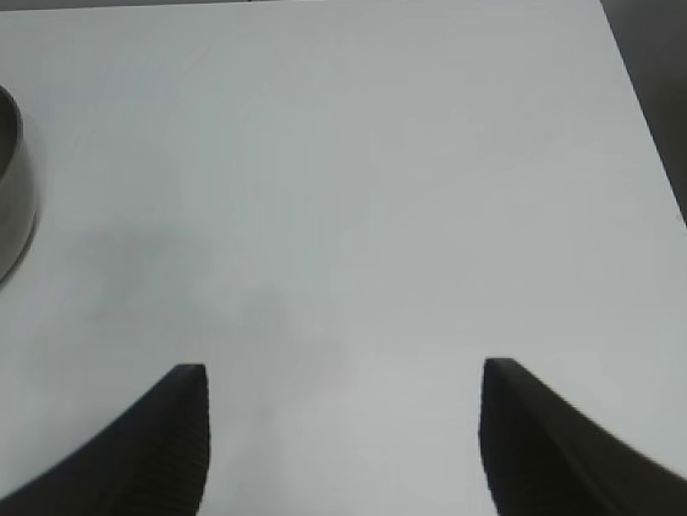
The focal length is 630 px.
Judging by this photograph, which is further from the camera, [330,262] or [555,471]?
[330,262]

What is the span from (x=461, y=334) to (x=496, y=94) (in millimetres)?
238

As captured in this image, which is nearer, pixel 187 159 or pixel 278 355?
pixel 278 355

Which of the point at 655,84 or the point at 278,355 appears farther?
the point at 655,84

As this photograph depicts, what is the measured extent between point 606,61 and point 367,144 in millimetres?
230

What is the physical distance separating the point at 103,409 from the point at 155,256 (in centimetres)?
10.9

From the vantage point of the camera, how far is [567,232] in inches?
16.61

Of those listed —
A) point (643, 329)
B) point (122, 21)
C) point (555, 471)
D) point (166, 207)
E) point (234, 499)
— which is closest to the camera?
point (555, 471)

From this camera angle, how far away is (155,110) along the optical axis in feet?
1.70

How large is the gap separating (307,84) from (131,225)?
0.20 meters

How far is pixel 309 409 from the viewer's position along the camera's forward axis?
347 mm

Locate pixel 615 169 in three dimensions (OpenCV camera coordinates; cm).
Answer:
(19.7, -6.4, 46.0)

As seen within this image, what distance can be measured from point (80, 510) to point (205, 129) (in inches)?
18.00

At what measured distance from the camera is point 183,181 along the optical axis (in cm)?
46.3

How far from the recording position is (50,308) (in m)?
0.39

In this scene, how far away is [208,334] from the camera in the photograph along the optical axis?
0.38 m

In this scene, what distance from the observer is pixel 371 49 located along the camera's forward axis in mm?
569

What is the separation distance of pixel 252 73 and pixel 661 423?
0.41 meters

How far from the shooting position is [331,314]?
38.5cm

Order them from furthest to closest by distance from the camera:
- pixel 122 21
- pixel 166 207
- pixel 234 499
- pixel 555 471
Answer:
pixel 122 21 → pixel 166 207 → pixel 234 499 → pixel 555 471

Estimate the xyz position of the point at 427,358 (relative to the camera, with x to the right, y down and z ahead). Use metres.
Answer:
(0.048, 0.058, 0.364)

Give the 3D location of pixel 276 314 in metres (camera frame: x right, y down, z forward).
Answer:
(-0.041, 0.035, 0.386)

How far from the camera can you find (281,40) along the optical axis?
22.93 inches
